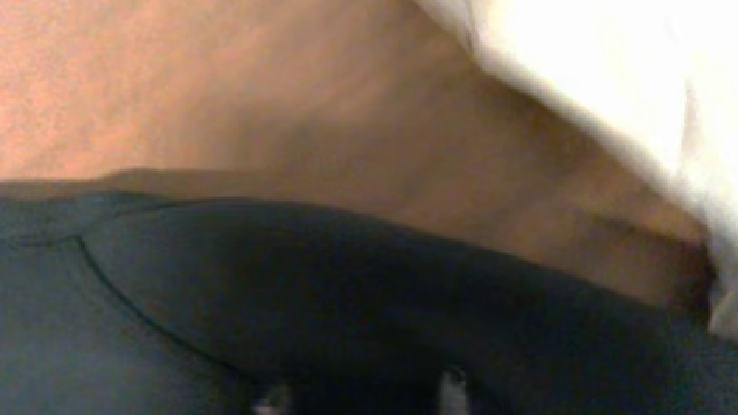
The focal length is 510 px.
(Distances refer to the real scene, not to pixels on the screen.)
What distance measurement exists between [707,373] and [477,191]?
0.057 metres

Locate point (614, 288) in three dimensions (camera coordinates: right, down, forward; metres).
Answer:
(0.049, 0.016, 0.100)

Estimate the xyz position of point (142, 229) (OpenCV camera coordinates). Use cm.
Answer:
(-5.0, 0.5, 11.0)

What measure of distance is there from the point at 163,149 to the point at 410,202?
5.7 centimetres

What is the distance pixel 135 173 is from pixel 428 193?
0.066 m

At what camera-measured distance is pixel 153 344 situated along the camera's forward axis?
108 millimetres

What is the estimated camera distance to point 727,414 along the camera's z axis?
95mm

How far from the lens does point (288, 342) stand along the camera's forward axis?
104 millimetres

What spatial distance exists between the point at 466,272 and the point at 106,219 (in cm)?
8.0

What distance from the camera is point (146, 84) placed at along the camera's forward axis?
116 mm

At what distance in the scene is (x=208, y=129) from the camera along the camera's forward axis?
0.112 meters

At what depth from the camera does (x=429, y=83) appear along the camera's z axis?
108 mm

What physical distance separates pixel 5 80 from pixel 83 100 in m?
0.022

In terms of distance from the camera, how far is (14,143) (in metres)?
0.118

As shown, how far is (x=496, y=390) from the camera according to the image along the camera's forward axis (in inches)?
3.99

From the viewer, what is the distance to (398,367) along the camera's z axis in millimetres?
103

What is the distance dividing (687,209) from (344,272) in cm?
7.0

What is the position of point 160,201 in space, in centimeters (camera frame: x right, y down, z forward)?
(-4.6, -0.1, 11.0)
